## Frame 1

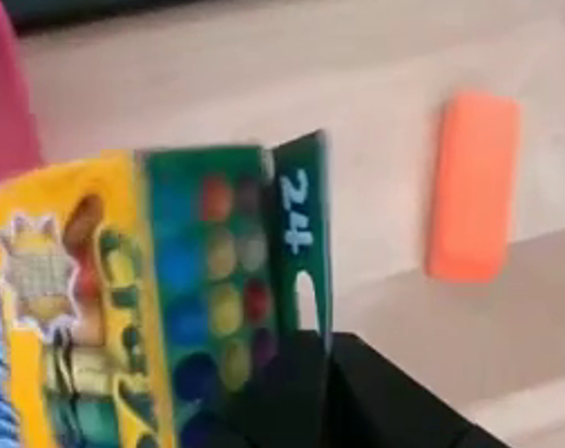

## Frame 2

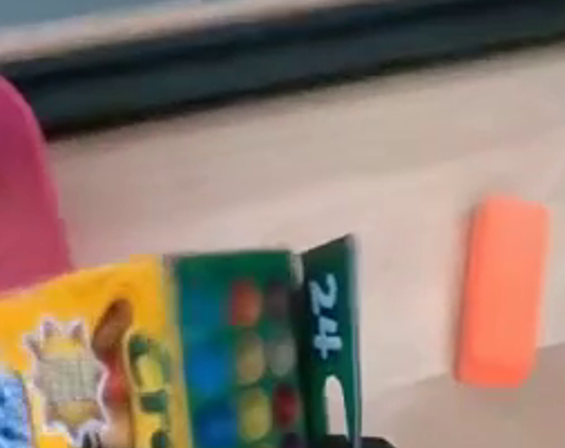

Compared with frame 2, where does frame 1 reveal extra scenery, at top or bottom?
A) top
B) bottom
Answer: B)
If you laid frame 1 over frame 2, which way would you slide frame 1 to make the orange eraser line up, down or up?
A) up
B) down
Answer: B)
